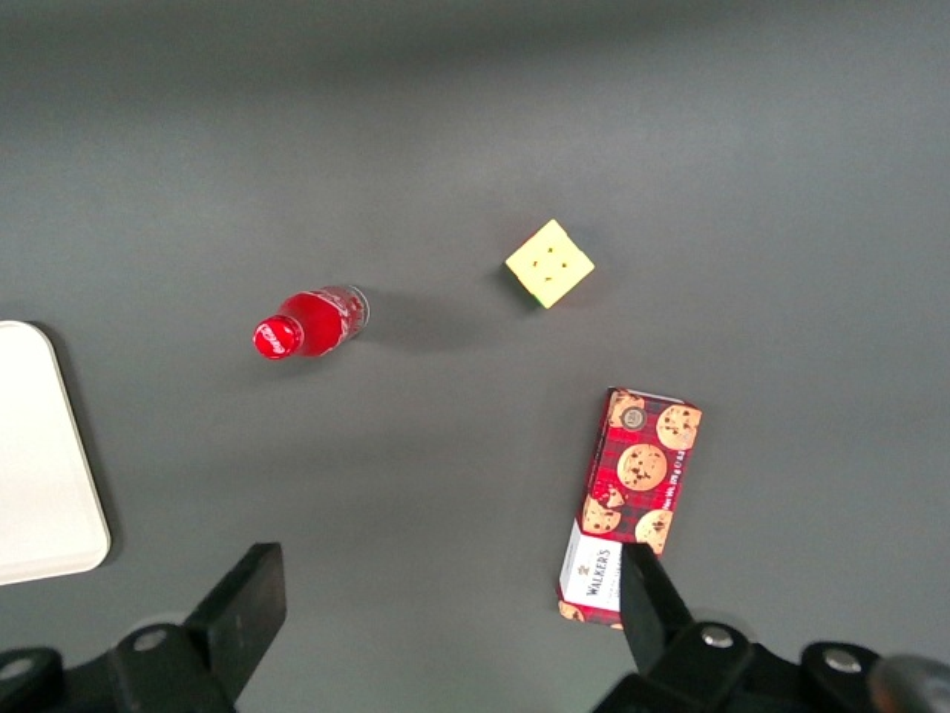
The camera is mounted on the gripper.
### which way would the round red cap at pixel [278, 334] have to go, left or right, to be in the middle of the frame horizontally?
right

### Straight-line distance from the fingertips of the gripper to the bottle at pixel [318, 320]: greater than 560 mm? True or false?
False

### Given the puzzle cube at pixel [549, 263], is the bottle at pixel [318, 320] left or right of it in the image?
left

